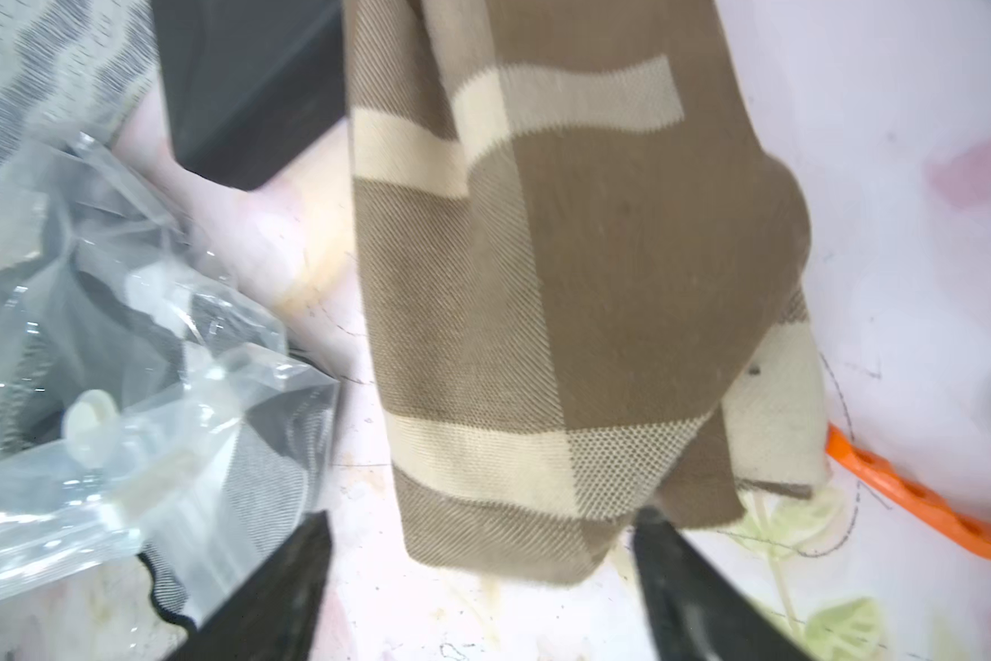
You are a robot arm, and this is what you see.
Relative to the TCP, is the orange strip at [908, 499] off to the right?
Yep.

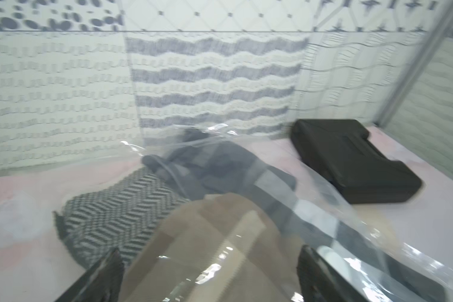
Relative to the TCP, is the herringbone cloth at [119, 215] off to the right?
Nope.

